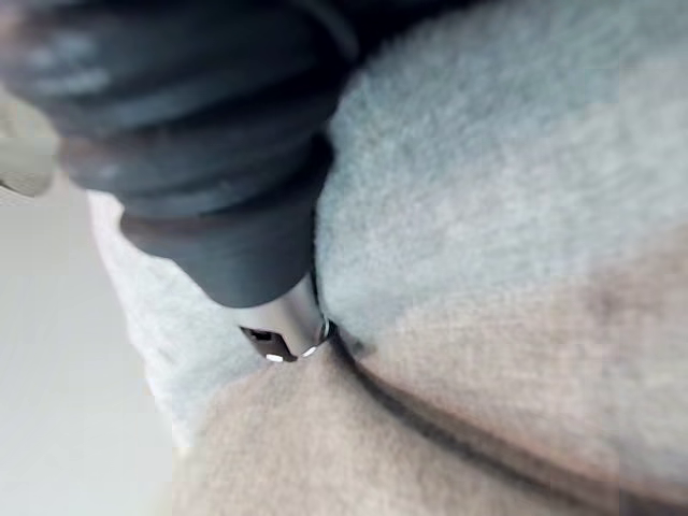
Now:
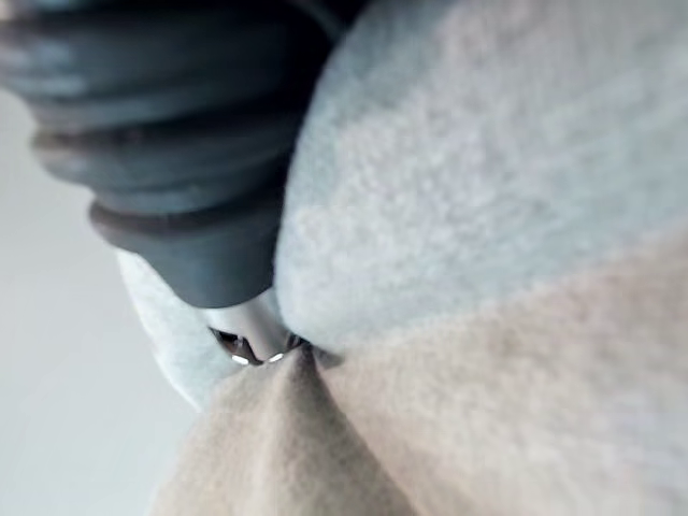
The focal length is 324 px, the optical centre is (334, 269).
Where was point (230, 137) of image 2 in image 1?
moved
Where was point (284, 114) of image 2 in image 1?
moved
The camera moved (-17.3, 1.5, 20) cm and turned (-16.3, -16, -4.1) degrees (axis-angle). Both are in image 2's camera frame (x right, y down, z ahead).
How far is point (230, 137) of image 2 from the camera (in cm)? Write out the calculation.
Match in image 1: it moved, so can't triangulate
Depth by eye ~ 6.3 cm
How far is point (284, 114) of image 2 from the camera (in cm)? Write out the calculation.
Match in image 1: it moved, so can't triangulate
Depth by eye ~ 6.5 cm
